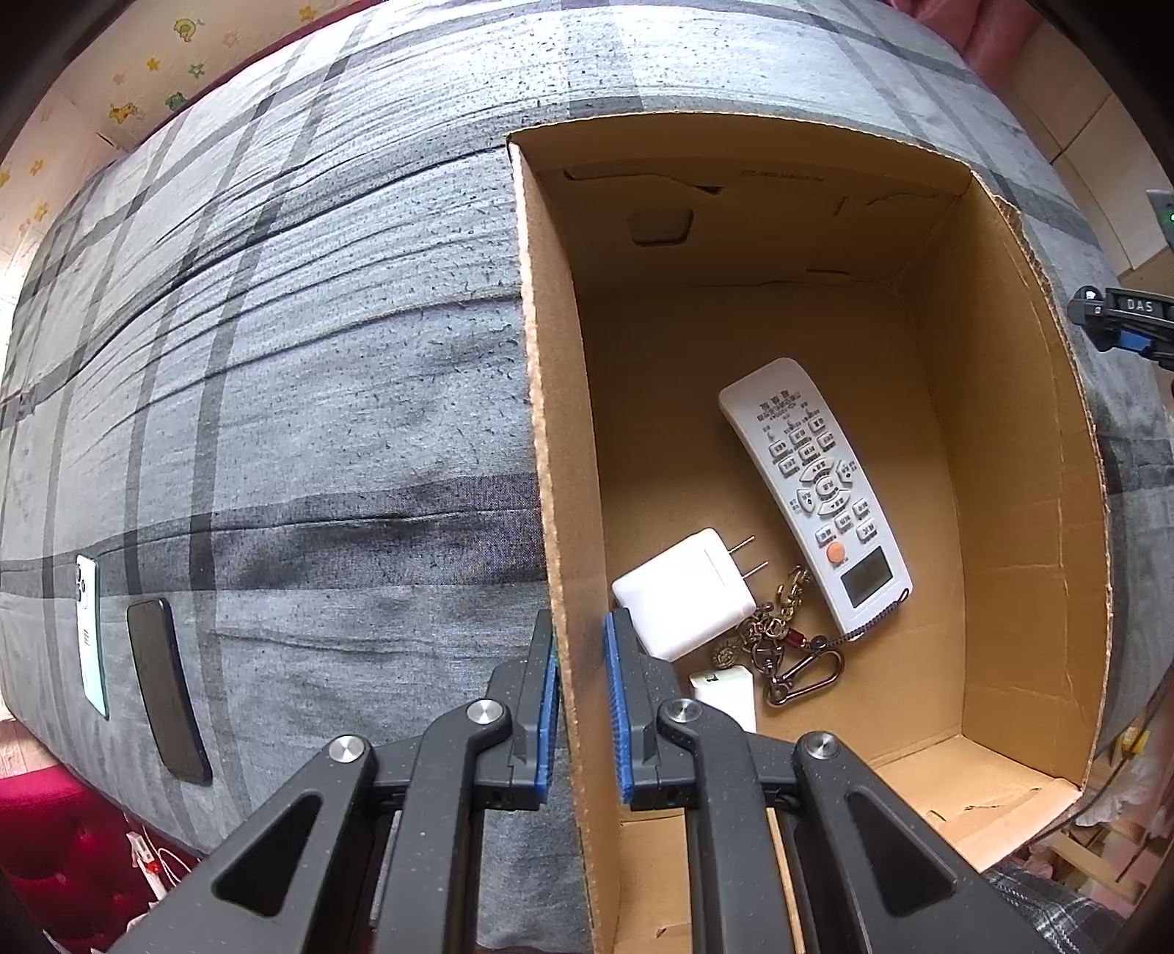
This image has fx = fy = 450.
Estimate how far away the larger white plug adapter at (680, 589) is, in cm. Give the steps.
Real span ≈ 4.1 cm
Endpoints: (660, 554), (710, 639)
Span in the image = sqrt((710 - 660)^2 + (639 - 554)^2) = 99 px
Depth = focal length * real span / span in the image = 450 * 4.1 / 99 = 18.6 cm
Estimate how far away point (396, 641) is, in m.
0.211
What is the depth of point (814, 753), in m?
0.063
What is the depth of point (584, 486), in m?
0.131
